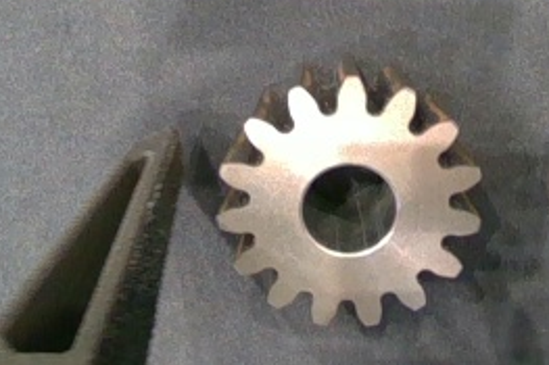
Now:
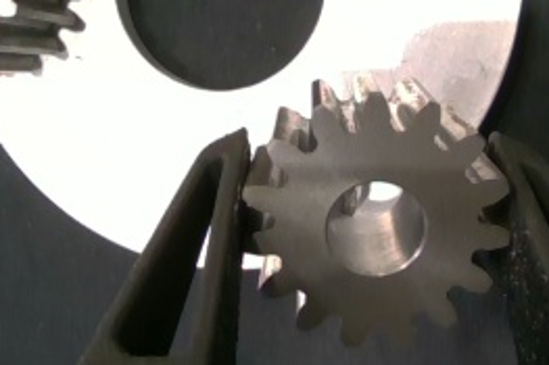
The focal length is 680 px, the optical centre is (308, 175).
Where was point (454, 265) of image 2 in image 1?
moved
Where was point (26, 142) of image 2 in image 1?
out of view
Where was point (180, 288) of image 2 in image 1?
on the gripper
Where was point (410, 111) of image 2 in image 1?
moved
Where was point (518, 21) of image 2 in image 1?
out of view
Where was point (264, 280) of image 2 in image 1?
on the gripper
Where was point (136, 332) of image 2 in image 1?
on the gripper
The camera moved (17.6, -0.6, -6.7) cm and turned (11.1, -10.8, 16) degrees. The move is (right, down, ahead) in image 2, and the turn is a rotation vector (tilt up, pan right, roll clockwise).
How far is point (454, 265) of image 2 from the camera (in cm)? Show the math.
In image 1: it moved, so can't triangulate
Estimated depth ≈ 10.6 cm
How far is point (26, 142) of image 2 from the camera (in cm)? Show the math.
In image 1: out of view, so can't triangulate
Estimated depth ≈ 16.8 cm
